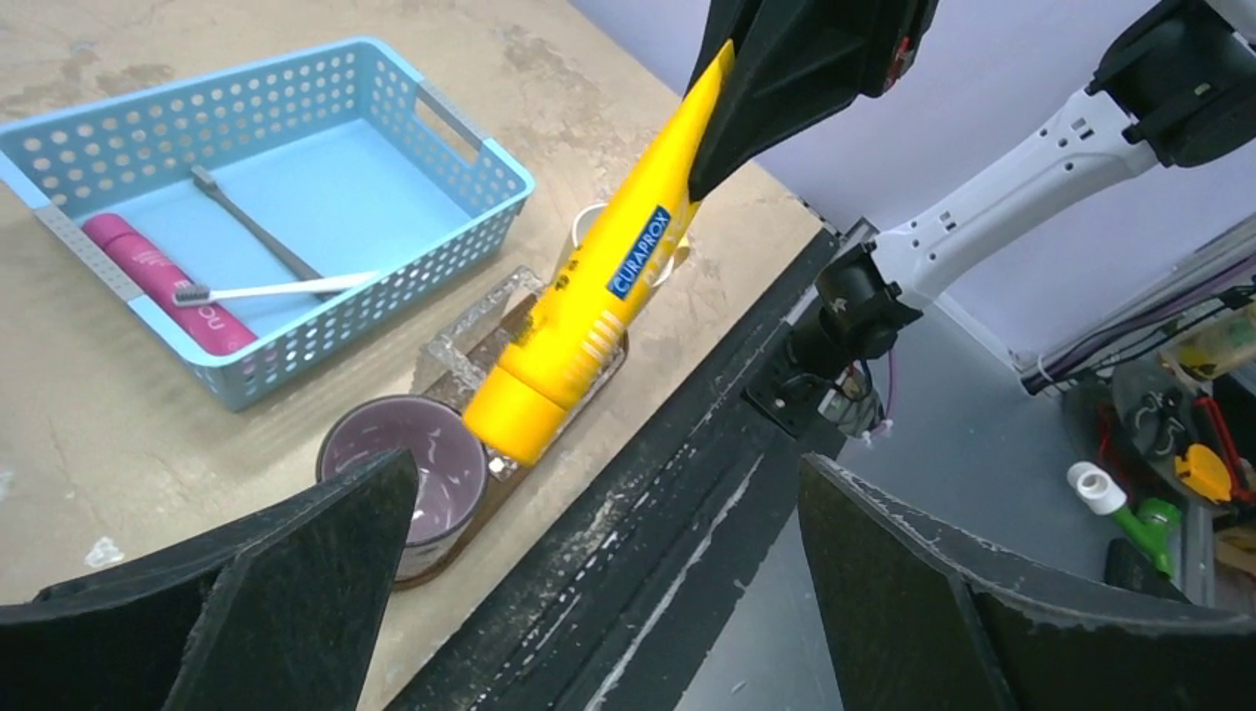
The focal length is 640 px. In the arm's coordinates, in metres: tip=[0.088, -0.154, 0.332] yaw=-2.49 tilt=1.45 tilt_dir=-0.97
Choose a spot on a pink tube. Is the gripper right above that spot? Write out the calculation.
Pink tube: pixel (215, 329)
Spot straight below the gripper: (425, 674)
Offset right in the image ≈ -0.182 m
Offset up in the image ≈ 0.200 m
Image right, in the arm's axes = (cos(yaw), sin(yaw)) = (cos(-2.49), sin(-2.49)) = (-0.795, -0.606)
Image up, in the arm's axes = (-sin(yaw), cos(yaw)) = (0.606, -0.795)
Move = offset right × image right + offset up × image up = -0.182 × (-0.795, -0.606) + 0.200 × (0.606, -0.795) = (0.266, -0.049) m
Goal = tip + move = (0.088, -0.154) + (0.266, -0.049) = (0.354, -0.203) m
Length of the move = √(0.266² + (-0.049)²) = 0.270 m
Lined up (within 0.02 m)? 0.270 ≥ 0.02, so no
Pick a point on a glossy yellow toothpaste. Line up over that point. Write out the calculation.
Glossy yellow toothpaste: pixel (547, 369)
Spot straight below the gripper: (425, 674)
Offset right in the image ≈ -0.009 m (measured in the arm's xy plane; from this camera angle, the point appears right of the landing spot)
Offset up in the image ≈ 0.044 m
Image right, in the arm's axes = (cos(yaw), sin(yaw)) = (cos(-2.49), sin(-2.49)) = (-0.795, -0.606)
Image up, in the arm's axes = (-sin(yaw), cos(yaw)) = (0.606, -0.795)
Move = offset right × image right + offset up × image up = -0.009 × (-0.795, -0.606) + 0.044 × (0.606, -0.795) = (0.034, -0.030) m
Goal = tip + move = (0.088, -0.154) + (0.034, -0.030) = (0.122, -0.184) m
Length of the move = √(0.034² + (-0.030)²) = 0.045 m
Lined up already (within 0.02 m)? 0.045 ≥ 0.02, so no
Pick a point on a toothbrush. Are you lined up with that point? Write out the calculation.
Toothbrush: pixel (194, 295)
Spot straight below the gripper: (425, 674)
Offset right in the image ≈ -0.197 m
Offset up in the image ≈ 0.215 m
Image right, in the arm's axes = (cos(yaw), sin(yaw)) = (cos(-2.49), sin(-2.49)) = (-0.795, -0.606)
Image up, in the arm's axes = (-sin(yaw), cos(yaw)) = (0.606, -0.795)
Move = offset right × image right + offset up × image up = -0.197 × (-0.795, -0.606) + 0.215 × (0.606, -0.795) = (0.287, -0.052) m
Goal = tip + move = (0.088, -0.154) + (0.287, -0.052) = (0.375, -0.206) m
Length of the move = √(0.287² + (-0.052)²) = 0.292 m
Lined up (within 0.02 m)? 0.292 ≥ 0.02, so no
